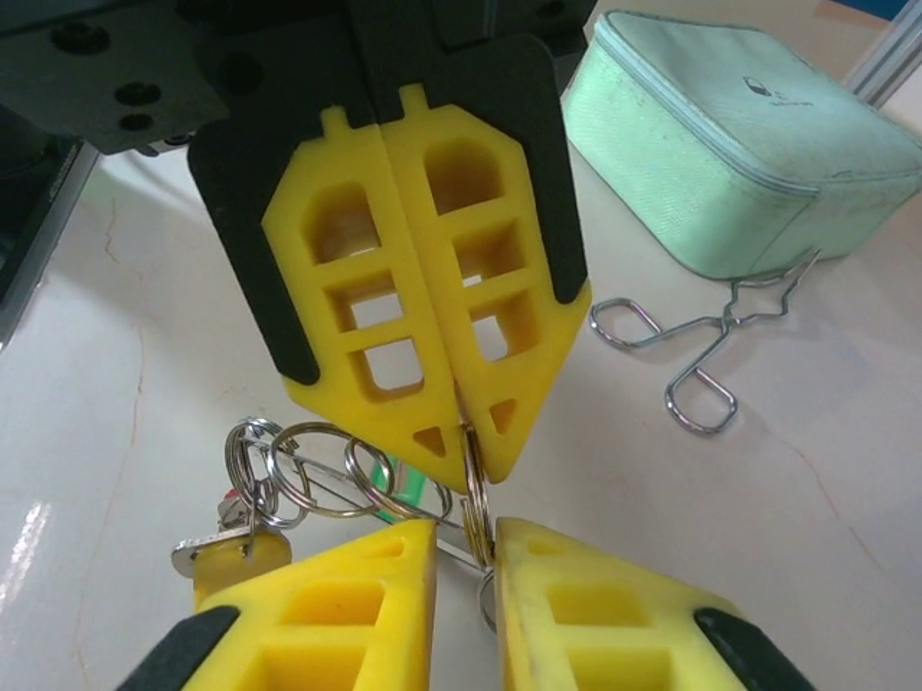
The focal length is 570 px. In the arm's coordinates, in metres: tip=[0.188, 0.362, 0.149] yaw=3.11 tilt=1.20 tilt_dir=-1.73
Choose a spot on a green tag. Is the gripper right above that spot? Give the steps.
Green tag: at (411, 482)
Spot straight below the gripper: (343, 689)
Error right in the picture ≈ 0.018 m
Error up in the picture ≈ 0.079 m
Picture right, in the arm's axes = (cos(yaw), sin(yaw)) = (cos(3.11), sin(3.11)) = (-1.000, 0.032)
Picture up, in the arm's axes = (-sin(yaw), cos(yaw)) = (-0.032, -1.000)
Move = error right × picture right + error up × picture up = 0.018 × (-1.000, 0.032) + 0.079 × (-0.032, -1.000) = (-0.021, -0.078) m
Goal = tip + move = (0.188, 0.362) + (-0.021, -0.078) = (0.167, 0.284) m
Length of the move = √((-0.021)² + (-0.078)²) = 0.081 m
Lined up (within 0.02 m)? 0.081 ≥ 0.02, so no
